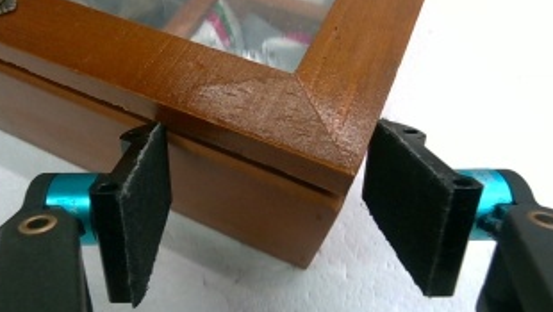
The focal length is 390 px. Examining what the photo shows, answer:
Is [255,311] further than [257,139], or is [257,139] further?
[255,311]

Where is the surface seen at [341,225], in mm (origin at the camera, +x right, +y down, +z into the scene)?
(24, 26, 145)

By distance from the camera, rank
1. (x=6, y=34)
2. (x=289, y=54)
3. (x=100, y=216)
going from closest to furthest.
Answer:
(x=100, y=216) → (x=6, y=34) → (x=289, y=54)

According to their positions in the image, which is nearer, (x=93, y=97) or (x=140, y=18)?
(x=93, y=97)

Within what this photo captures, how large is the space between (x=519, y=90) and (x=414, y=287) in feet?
0.374

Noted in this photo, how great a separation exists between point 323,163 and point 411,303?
0.079m

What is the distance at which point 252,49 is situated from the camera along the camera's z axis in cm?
12.1

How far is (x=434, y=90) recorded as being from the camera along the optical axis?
18.7 cm

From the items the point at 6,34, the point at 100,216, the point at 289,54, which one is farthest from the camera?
the point at 289,54

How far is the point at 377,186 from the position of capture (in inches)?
4.08

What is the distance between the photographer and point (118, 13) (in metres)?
0.127

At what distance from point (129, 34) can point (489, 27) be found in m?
0.193

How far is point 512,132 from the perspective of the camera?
6.96 inches

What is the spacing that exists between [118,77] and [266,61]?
0.048 meters

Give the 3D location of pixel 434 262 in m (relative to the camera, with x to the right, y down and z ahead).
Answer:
(0.033, 0.022, 0.083)

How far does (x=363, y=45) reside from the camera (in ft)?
0.362

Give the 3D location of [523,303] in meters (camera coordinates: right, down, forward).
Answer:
(0.039, 0.023, 0.064)

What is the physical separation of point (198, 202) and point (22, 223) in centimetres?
6.2

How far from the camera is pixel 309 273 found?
0.134 metres

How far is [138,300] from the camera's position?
0.080 meters

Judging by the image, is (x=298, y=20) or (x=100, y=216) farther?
(x=298, y=20)

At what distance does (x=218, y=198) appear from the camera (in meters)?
0.114

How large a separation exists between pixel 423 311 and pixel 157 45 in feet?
0.382
